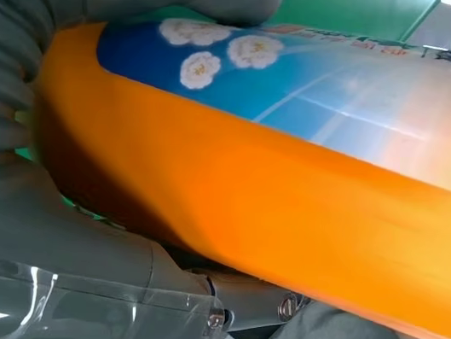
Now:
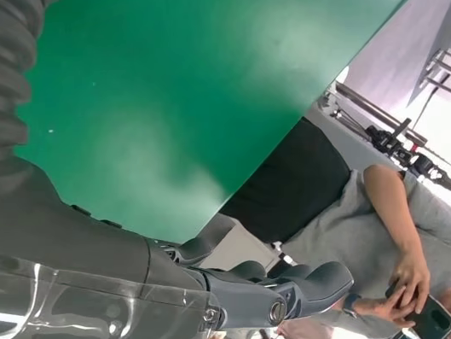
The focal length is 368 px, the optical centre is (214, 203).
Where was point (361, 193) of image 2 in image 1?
hidden
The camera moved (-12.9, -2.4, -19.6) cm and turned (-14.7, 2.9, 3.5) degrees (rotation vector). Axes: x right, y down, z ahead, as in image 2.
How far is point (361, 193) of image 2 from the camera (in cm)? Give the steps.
Match in image 1: hidden, so can't triangulate
Depth ≈ 96.3 cm
